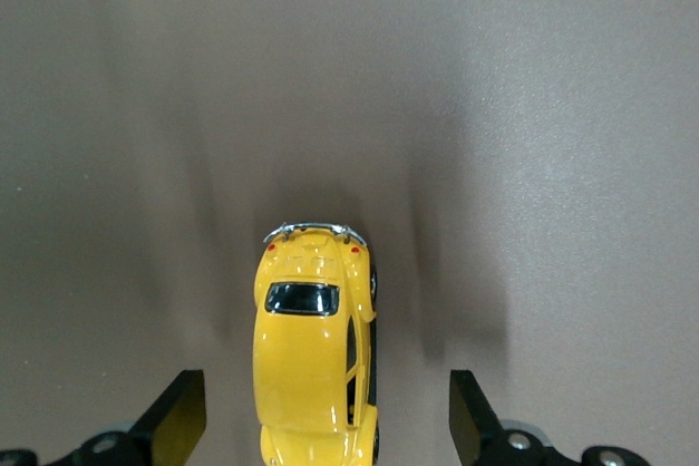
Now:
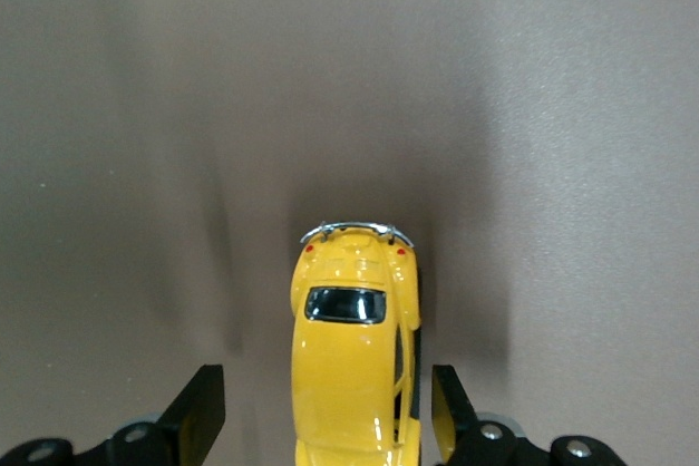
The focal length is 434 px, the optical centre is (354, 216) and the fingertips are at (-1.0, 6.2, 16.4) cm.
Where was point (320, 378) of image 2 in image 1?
[280, 367]
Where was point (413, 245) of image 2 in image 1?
[366, 244]
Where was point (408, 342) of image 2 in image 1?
[362, 333]
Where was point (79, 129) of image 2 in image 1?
[68, 128]
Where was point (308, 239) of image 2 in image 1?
[271, 238]
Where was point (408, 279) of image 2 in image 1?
[361, 275]
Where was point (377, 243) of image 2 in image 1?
[333, 242]
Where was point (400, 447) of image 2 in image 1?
[355, 430]
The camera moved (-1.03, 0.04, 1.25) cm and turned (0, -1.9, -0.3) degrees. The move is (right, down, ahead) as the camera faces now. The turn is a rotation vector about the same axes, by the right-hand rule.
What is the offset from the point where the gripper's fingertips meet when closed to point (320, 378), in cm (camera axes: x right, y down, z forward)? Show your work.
In image 1: (280, 367)
Lens distortion: small
Without the rotation = (280, 367) rotated by (0, 1.9, 0.3) degrees = (294, 366)
Disparity in x = 294 - 320 = -26 px
Pixels from centre = 294 - 354 = -60 px
Depth = (focal length · move right - pixels from centre · move ahead) / disparity = (434 · (-1.03) - (-60) · 1.25) / (-26) = (-447.02 - (-75)) / (-26) = -372.02 / (-26) = 14.3 cm
Right of the camera = (x - centre x) · depth / focal length = (320 - 354) · 14.3 / 434 = -1.1 cm
Down from the camera = (y - centre y) · depth / focal length = (378 - 216) · 14.3 / 434 = 5.3 cm
From the fingertips = (right, down, depth) - fingertips = (-1.1, 5.3, 14.3) - (-1.0, 6.2, 16.4) = (-0.1, -0.9, -2.1) cm
Between the fingers? maybe
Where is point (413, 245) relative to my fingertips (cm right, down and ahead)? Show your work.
In image 1: (366, 244)
Lens distortion: small
Without the rotation = (366, 244) rotated by (0, 1.9, 0.3) degrees = (380, 244)
Disparity in x = 380 - 413 = -33 px
Pixels from centre = 380 - 354 = 26 px
Depth = (focal length · move right - pixels from centre · move ahead) / disparity = (434 · (-1.03) - 26 · 1.25) / (-33) = (-447.02 - 32.5) / (-33) = -479.52 / (-33) = 14.5 cm
Right of the camera = (x - centre x) · depth / focal length = (413 - 354) · 14.5 / 434 = 2.0 cm
Down from the camera = (y - centre y) · depth / focal length = (245 - 216) · 14.5 / 434 = 1.0 cm
From the fingertips = (right, down, depth) - fingertips = (2.0, 1.0, 14.5) - (-1.0, 6.2, 16.4) = (3.0, -5.2, -1.9) cm
Between the fingers? no
